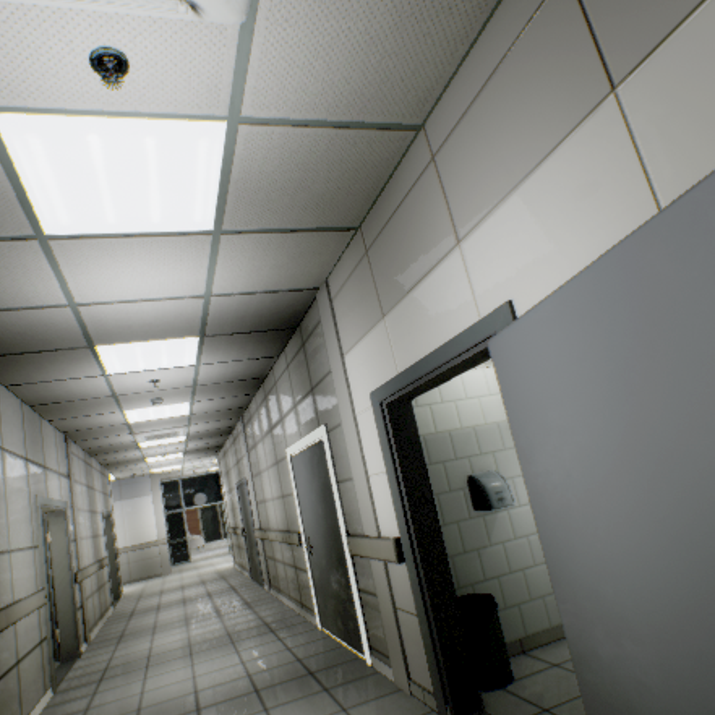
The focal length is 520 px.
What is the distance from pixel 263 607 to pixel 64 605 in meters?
2.87

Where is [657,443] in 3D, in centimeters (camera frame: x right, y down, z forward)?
(81, 24, 143)

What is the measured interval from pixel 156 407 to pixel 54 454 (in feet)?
5.13

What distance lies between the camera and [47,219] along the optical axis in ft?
9.29

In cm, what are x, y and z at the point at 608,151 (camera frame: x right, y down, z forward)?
(82, -67, 179)

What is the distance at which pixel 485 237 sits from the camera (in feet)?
7.96

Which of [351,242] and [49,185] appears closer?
[49,185]

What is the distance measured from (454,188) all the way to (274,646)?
5269mm

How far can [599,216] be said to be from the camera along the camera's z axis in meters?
1.84

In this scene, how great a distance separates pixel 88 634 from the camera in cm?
769

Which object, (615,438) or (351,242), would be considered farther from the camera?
(351,242)

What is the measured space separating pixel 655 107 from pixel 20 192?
9.05 ft

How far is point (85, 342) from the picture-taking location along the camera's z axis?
4.64m

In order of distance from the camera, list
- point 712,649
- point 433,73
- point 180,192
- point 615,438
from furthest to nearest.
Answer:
1. point 180,192
2. point 433,73
3. point 615,438
4. point 712,649

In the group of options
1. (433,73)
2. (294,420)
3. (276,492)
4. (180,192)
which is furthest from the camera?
(276,492)

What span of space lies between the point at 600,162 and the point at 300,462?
15.9ft

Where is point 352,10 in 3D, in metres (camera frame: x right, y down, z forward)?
(-0.02, -1.31, 2.05)

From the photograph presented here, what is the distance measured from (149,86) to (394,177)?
1476 millimetres

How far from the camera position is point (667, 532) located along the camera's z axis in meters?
1.44

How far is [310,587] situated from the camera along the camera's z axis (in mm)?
6330

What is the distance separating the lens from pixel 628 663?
1.67 m

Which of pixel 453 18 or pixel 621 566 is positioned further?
pixel 453 18

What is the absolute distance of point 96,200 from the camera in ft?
9.08
